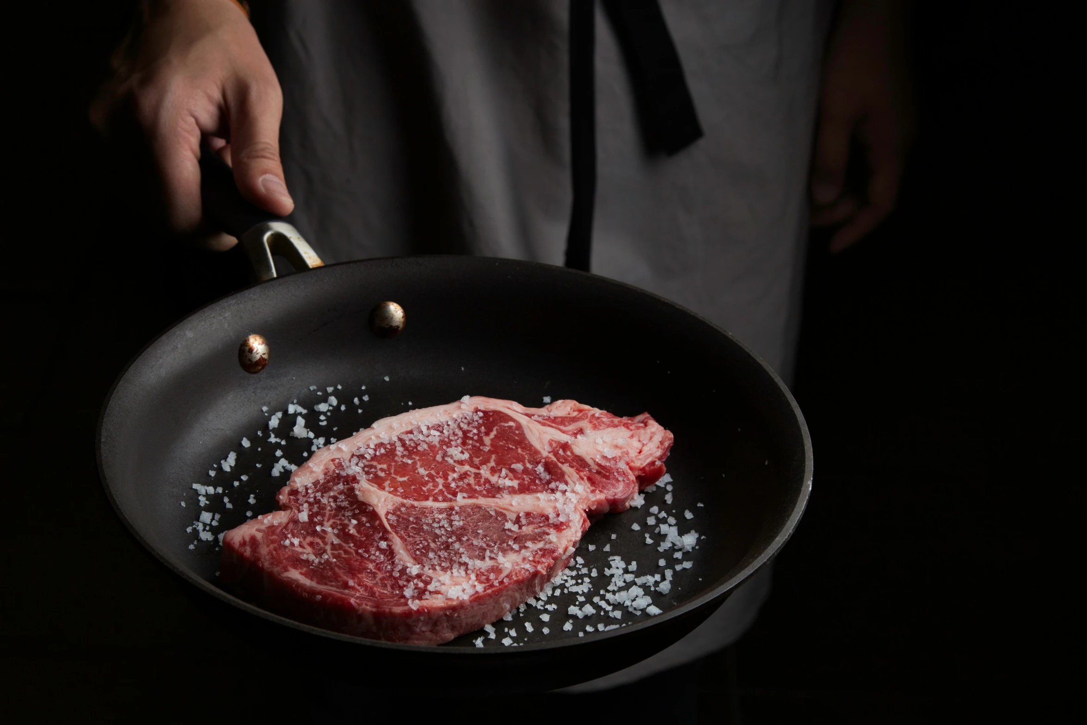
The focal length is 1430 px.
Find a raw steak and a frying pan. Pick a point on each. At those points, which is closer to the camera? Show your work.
Raw steak: at (439, 517), depth ≈ 56.2 cm
Frying pan: at (450, 365), depth ≈ 65.7 cm
Compare the depths: 56.2 < 65.7
Closer: raw steak
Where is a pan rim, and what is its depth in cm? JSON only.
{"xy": [475, 651], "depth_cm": 47.4}
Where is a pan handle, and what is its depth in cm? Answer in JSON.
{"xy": [250, 221], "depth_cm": 63.4}
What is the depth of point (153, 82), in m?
0.66
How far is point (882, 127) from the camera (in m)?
0.78
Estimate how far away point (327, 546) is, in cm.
54.9
